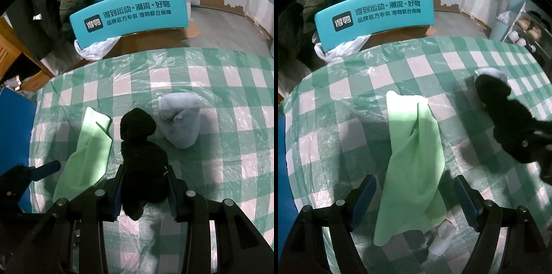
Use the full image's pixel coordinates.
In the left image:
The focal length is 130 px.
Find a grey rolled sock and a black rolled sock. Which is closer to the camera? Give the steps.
Grey rolled sock: pixel (180, 120), depth ≈ 12.7 cm
Black rolled sock: pixel (140, 152), depth ≈ 10.1 cm
Comparison: 10.1 < 12.7
Closer: black rolled sock
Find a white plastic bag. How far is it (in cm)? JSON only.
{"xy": [96, 48], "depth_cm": 31.3}
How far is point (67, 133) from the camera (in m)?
0.19
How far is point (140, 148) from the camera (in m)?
0.10
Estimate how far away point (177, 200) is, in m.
0.07
